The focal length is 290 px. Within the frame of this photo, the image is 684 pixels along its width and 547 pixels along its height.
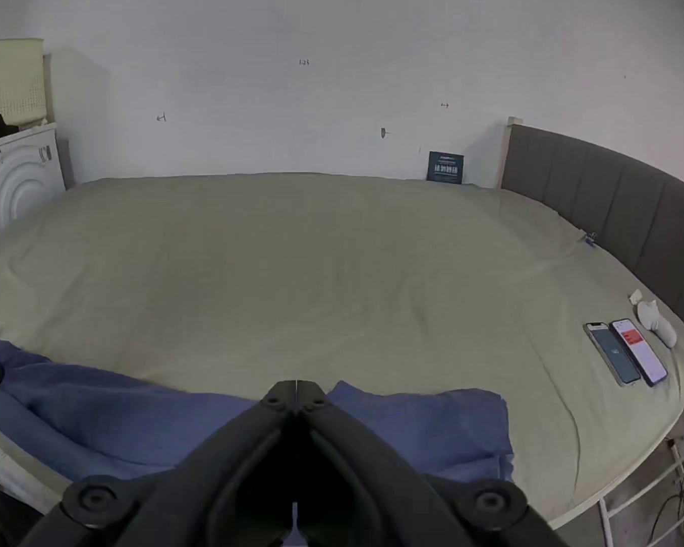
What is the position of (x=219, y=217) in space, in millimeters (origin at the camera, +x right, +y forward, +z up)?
(-295, 643, 136)

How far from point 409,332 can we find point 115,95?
150.4cm

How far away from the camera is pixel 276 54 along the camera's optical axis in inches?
35.42

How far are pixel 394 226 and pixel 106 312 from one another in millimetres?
610

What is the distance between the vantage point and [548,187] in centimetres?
86.3

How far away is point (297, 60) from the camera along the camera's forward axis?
3.030ft

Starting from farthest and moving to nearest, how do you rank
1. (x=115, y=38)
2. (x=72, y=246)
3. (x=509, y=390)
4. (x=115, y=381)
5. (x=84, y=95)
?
(x=84, y=95), (x=115, y=38), (x=72, y=246), (x=509, y=390), (x=115, y=381)

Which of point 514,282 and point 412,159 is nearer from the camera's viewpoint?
point 514,282

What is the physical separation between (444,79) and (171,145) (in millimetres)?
1245

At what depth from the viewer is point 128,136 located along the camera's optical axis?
38.30 inches

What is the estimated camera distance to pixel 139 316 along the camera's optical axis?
33.3 centimetres

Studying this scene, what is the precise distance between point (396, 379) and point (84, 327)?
42.6 centimetres

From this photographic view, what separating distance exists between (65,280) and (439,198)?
3.367ft

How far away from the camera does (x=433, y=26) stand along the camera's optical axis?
877 mm

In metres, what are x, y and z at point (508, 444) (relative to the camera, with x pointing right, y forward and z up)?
(0.170, 0.224, -0.168)

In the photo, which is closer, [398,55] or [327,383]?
[327,383]

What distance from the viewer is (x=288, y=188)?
0.907m

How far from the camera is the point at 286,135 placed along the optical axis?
108.6 centimetres

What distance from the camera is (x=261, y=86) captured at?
0.963 meters

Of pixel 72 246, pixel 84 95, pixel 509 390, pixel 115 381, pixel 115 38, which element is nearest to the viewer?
pixel 115 381

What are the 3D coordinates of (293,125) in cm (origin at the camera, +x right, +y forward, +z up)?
(-18.5, 106.7, 61.1)

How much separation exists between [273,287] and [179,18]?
1249mm

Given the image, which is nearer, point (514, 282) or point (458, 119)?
point (514, 282)
